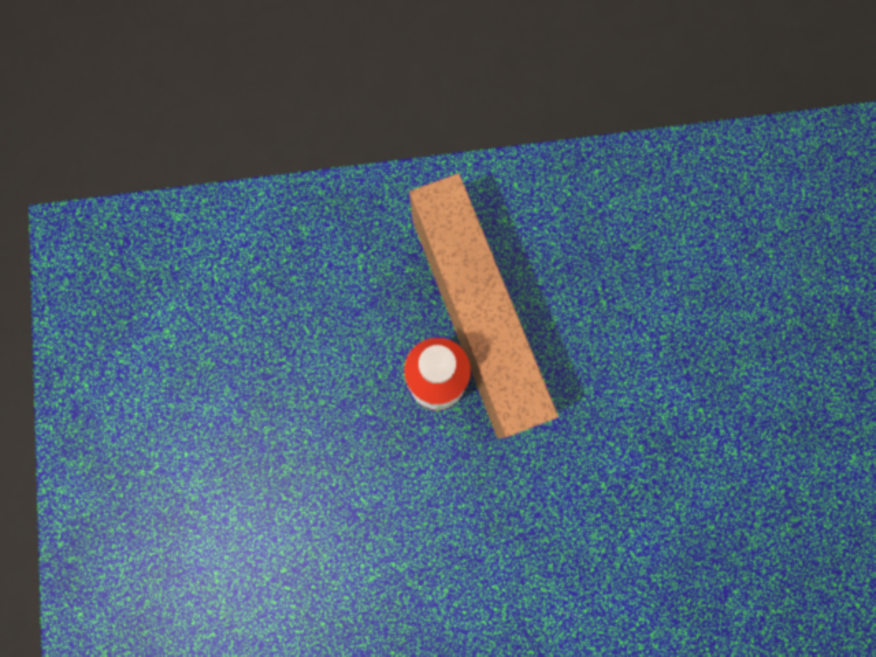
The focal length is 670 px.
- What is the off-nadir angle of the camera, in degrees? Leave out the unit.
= 10
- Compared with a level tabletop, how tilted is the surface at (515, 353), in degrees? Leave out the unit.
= 0
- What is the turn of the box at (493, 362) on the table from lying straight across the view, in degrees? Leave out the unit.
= 69
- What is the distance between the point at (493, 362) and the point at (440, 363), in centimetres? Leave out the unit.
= 8.9
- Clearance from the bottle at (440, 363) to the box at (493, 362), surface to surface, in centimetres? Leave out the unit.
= 0.8
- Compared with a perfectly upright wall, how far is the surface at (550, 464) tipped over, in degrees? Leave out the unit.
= 90
